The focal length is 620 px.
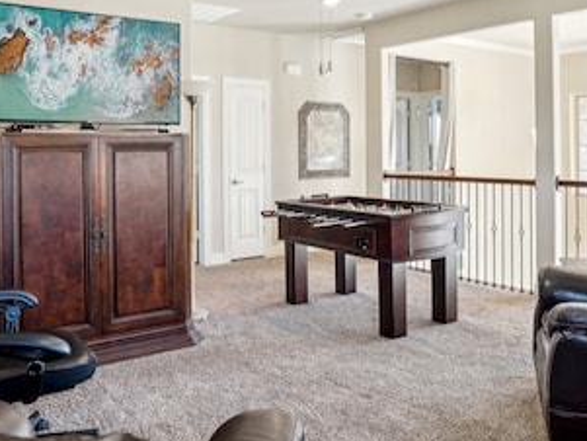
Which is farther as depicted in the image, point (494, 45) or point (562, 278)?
point (494, 45)

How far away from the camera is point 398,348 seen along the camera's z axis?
3.96 metres

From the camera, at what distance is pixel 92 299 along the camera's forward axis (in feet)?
12.8

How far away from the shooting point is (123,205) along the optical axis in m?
3.98

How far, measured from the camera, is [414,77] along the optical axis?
325 inches

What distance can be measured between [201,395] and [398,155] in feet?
17.3

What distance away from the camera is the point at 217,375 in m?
3.63

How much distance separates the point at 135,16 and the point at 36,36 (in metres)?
0.76

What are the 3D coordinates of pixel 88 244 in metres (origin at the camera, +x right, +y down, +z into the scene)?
(-1.23, 0.13, 3.87)

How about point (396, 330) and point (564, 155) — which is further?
point (564, 155)

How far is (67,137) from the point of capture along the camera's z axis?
3.72 metres

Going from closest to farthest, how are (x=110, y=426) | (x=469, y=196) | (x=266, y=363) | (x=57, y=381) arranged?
(x=57, y=381) → (x=110, y=426) → (x=266, y=363) → (x=469, y=196)

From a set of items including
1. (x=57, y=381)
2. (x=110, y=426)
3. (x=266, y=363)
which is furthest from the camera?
(x=266, y=363)

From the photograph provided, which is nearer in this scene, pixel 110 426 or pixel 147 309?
pixel 110 426

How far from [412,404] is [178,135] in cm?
223

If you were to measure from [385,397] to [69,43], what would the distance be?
3.05m

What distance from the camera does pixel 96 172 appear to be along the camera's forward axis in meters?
3.85

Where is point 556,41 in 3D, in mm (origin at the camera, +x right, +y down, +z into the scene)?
(2251, -1521, 4976)

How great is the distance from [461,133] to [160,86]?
438cm

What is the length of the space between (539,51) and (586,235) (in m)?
3.77

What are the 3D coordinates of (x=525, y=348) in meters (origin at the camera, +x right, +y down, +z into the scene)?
(1.46, 0.79, 3.88)

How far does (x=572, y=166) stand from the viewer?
8273mm

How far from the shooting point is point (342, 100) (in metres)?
7.74
